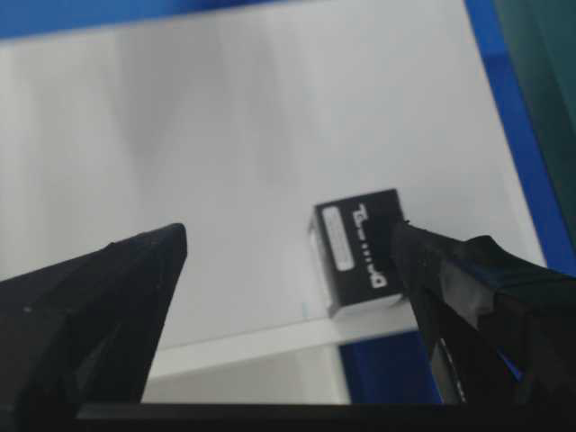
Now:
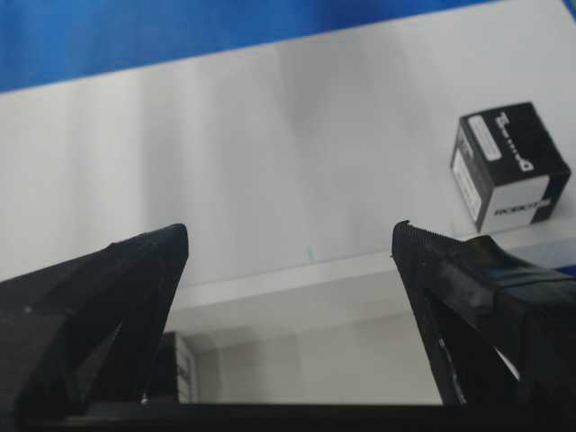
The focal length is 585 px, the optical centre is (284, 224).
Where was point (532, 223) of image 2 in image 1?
[388, 307]
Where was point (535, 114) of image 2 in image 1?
[398, 205]
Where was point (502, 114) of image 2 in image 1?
[361, 207]
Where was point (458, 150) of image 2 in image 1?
[313, 231]
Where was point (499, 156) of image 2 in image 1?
[350, 265]
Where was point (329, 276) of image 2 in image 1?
[167, 369]
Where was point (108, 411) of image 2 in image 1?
on the gripper
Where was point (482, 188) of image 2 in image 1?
[332, 291]
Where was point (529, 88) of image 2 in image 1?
[407, 123]
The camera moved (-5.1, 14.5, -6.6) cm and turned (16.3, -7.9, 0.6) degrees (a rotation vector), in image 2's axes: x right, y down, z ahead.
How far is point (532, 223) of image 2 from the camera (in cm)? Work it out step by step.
Same point in image 1: (388, 307)
Lens distortion: small
With the camera's turn undone = (388, 307) rotated by (-16.3, 7.9, -0.6) degrees = (490, 494)
Shift in y = 494 - 223 = 271 px
Pixels from centre = 494 - 224 = 270 px
Depth = (focal length × move down - pixels from centre × move ahead) / shift = (585 × 14.5 - 270 × (-6.6)) / 271 = (8482.5 - (-1782)) / 271 = 10264.5 / 271 = 37.9 cm
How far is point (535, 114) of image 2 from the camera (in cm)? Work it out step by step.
Same point in image 1: (398, 205)
Lens distortion: small
With the camera's turn undone = (398, 205) rotated by (-16.3, 7.9, -0.6) degrees = (491, 376)
Shift in y = 376 - 114 = 262 px
Pixels from centre = 376 - 224 = 152 px
Depth = (focal length × move down - pixels from centre × move ahead) / shift = (585 × 14.5 - 152 × (-6.6)) / 262 = (8482.5 - (-1003.2)) / 262 = 9485.7 / 262 = 36.2 cm
